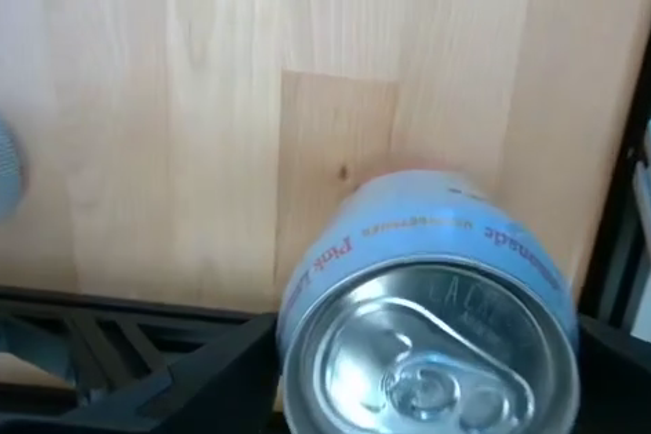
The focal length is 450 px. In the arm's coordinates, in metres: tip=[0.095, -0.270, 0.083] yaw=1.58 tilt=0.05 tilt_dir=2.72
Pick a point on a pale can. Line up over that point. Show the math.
Pale can: pixel (429, 350)
Spot straight below the gripper: (416, 330)
Error right in the image ≈ 0.000 m
Error up in the image ≈ 0.009 m, after correcting for the viewing angle (in raw pixels, the point is below the landing spot)
Image right, in the arm's axes = (cos(yaw), sin(yaw)) = (cos(1.58), sin(1.58)) = (-0.009, 1.000)
Image up, in the arm's axes = (-sin(yaw), cos(yaw)) = (-1.000, -0.009)
Move = error right · image right + error up · image up = 0.000 · (-0.009, 1.000) + 0.009 · (-1.000, -0.009) = (-0.009, 0.000) m
Target = tip + move = (0.095, -0.270) + (-0.009, 0.000) = (0.086, -0.270) m
Length of the move = √((-0.009)² + 0.000²) = 0.009 m
Already lined up (within 0.02 m)? 0.009 < 0.02, so yes
